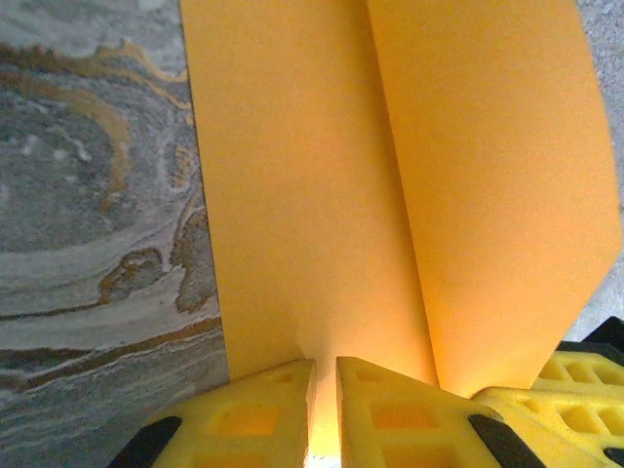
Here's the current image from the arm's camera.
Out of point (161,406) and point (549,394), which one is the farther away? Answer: point (549,394)
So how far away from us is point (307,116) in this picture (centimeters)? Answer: around 6.6 cm
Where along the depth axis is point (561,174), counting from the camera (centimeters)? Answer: around 8.2 cm
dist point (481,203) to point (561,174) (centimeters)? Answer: around 1.7 cm
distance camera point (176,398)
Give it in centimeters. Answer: around 7.1 cm
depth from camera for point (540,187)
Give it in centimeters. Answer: around 8.4 cm
